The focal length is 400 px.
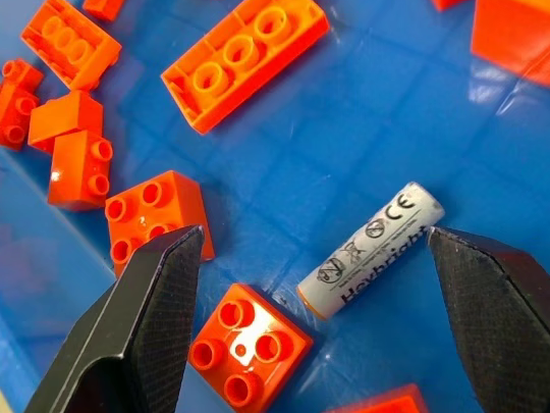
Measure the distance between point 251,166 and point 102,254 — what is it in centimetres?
7.3

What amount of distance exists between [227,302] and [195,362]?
21 millimetres

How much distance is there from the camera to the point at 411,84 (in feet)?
0.441

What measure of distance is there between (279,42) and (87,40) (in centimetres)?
10.5

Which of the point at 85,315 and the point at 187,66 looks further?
the point at 187,66

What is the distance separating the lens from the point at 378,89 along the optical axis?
139 mm

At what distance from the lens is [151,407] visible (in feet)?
0.204

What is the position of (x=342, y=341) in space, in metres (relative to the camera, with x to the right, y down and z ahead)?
(0.020, 0.040, 0.121)

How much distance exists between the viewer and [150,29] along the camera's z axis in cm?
18.8

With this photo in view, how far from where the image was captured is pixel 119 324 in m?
0.061

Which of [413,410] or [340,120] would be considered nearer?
[413,410]

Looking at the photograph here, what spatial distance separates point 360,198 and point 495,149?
0.041m

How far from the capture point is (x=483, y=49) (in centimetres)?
12.4

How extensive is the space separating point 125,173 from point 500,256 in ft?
0.475

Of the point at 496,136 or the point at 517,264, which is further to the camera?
the point at 496,136

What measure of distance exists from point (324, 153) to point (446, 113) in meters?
0.040

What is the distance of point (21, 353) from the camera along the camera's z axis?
0.325 feet

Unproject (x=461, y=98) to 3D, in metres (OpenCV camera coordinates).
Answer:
(0.058, -0.034, 0.127)

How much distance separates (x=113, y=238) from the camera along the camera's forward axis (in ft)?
0.460

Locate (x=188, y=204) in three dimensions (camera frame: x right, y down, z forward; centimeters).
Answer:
(-3.1, -0.1, 14.2)

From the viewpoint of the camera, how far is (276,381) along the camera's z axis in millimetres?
117

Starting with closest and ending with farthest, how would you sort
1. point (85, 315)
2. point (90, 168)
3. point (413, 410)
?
point (85, 315)
point (413, 410)
point (90, 168)

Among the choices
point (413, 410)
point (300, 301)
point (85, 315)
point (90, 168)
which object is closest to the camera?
point (85, 315)
